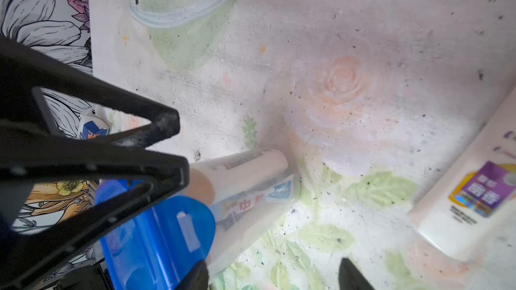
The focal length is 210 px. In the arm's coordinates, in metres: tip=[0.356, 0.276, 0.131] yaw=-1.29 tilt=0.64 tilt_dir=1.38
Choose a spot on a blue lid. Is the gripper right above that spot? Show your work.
Blue lid: pixel (153, 248)
Going straight down, the gripper lands at: (344, 187)
Error right in the picture ≈ -0.052 m
Error up in the picture ≈ 0.005 m (measured in the arm's xy plane; from this camera angle, the point appears below the landing spot)
Picture right, in the arm's axes = (cos(yaw), sin(yaw)) = (cos(-1.29), sin(-1.29)) = (0.277, -0.961)
Picture up, in the arm's axes = (-sin(yaw), cos(yaw)) = (0.961, 0.277)
Move = error right × picture right + error up × picture up = -0.052 × (0.277, -0.961) + 0.005 × (0.961, 0.277) = (-0.010, 0.051) m
Target = tip + move = (0.356, 0.276) + (-0.010, 0.051) = (0.346, 0.327) m
Distance to move = √((-0.010)² + 0.051²) = 0.052 m
Lined up (within 0.02 m)? 0.052 ≥ 0.02, so no
